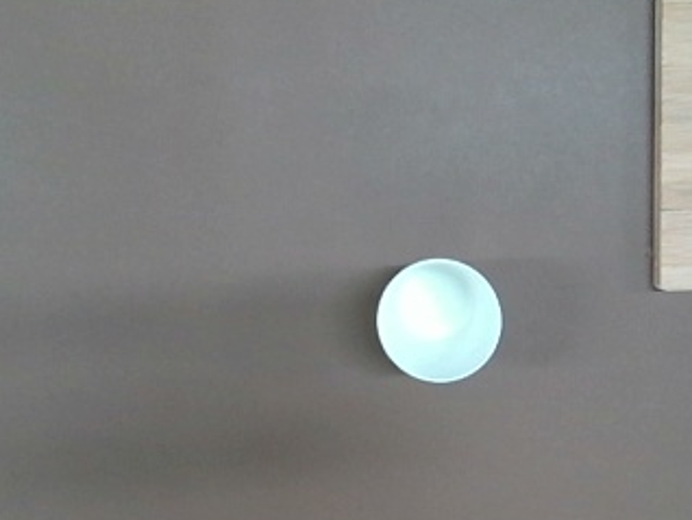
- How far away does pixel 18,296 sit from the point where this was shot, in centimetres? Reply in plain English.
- The depth is 61.2 centimeters.
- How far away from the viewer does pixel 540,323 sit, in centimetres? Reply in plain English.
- Looks like 58.7 centimeters.
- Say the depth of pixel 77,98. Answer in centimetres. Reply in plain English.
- Estimated at 59.8 centimeters.
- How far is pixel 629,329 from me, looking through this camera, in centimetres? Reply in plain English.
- It's about 58.2 centimeters away.
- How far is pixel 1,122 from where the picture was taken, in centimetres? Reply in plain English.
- Pixel 1,122 sits about 60.3 centimeters away.
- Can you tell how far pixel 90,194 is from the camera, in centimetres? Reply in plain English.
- Its depth is about 60.2 centimeters.
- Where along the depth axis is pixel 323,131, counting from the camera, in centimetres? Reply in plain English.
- Its depth is about 58.8 centimeters.
